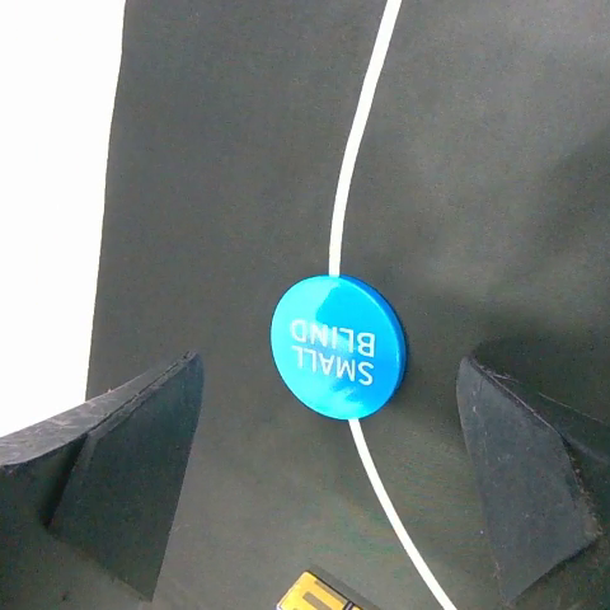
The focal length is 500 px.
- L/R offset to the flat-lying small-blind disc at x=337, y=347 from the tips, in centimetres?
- right: 0.2 centimeters
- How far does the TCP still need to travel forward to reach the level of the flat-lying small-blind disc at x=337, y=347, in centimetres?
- 1.5 centimeters
